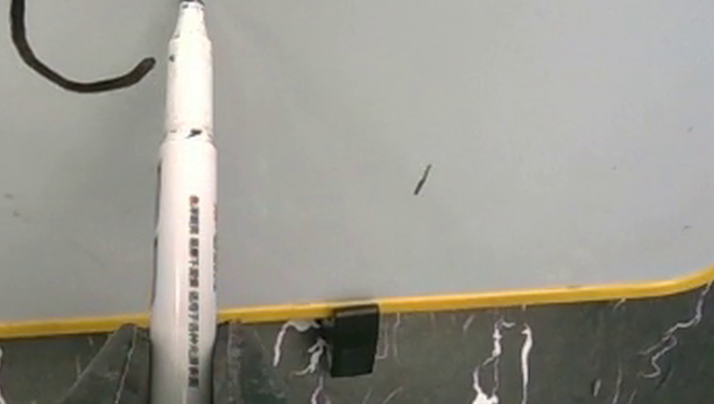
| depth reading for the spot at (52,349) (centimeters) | 26.9 |
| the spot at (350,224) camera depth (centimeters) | 23.1 |
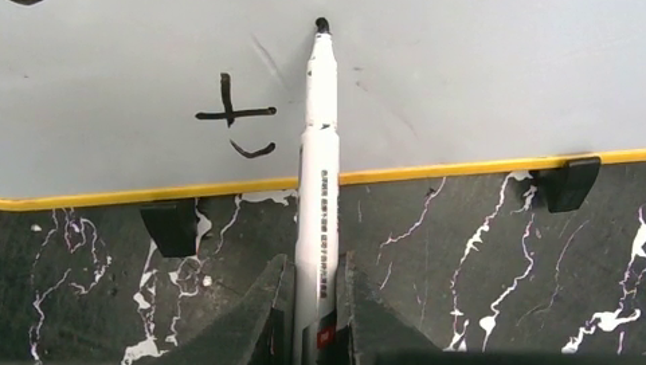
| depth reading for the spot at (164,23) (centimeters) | 15.4 |
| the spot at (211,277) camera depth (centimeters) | 24.5 |
